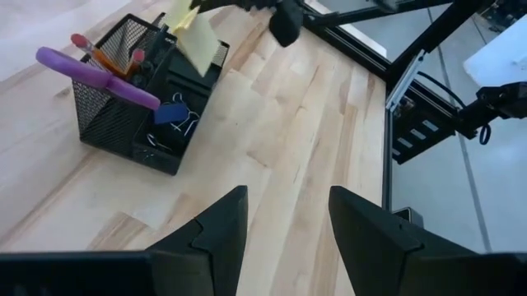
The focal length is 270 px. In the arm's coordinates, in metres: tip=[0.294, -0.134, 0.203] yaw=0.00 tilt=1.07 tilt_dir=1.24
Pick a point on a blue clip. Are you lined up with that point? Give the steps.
Blue clip: at (174, 113)
Spot straight below the gripper: (171, 279)
Gap right in the picture ~ -0.038 m
Gap up in the picture ~ 0.174 m
Picture right, in the arm's axes = (cos(yaw), sin(yaw)) = (cos(0.00), sin(0.00)) = (1.000, 0.000)
Picture up, in the arm's axes = (-sin(yaw), cos(yaw)) = (0.000, 1.000)
Move = gap right * picture right + gap up * picture up = -0.038 * (1.000, 0.000) + 0.174 * (0.000, 1.000) = (-0.038, 0.174) m
New position = tip + move = (0.294, -0.134) + (-0.038, 0.174) = (0.256, 0.040) m
Length of the move = sqrt((-0.038)**2 + 0.174**2) = 0.178 m
Lined up (within 0.02 m)? 0.178 >= 0.02, so no
